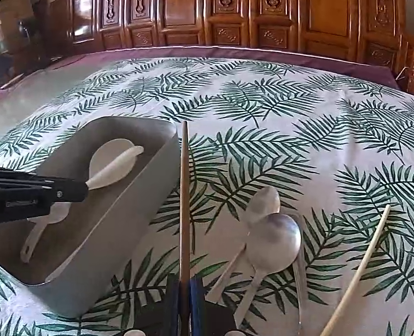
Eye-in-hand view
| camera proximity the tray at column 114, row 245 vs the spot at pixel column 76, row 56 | The tray at column 114, row 245 |
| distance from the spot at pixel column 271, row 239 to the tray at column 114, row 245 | 13 cm |
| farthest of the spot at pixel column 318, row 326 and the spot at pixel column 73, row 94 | The spot at pixel column 73, row 94 |
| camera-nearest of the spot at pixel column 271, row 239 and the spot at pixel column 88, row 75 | The spot at pixel column 271, row 239 |
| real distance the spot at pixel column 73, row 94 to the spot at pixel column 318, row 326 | 63 cm |
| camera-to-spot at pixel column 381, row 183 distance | 27 cm |
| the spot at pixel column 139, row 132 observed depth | 31 cm |
